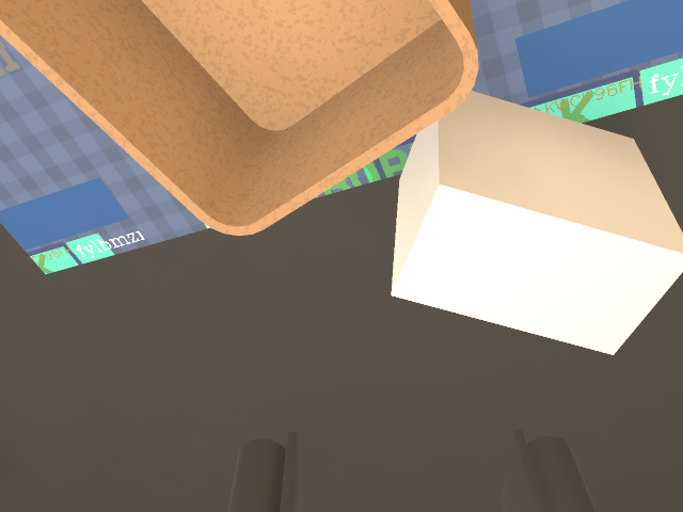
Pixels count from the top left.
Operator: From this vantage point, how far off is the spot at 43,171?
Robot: Around 9.8 inches.
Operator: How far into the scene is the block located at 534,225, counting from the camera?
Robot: Around 6.4 inches.
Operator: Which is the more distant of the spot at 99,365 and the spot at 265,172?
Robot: The spot at 99,365.
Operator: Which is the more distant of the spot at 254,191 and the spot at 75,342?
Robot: The spot at 75,342.
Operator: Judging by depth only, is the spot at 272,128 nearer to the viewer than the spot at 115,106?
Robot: Nope.
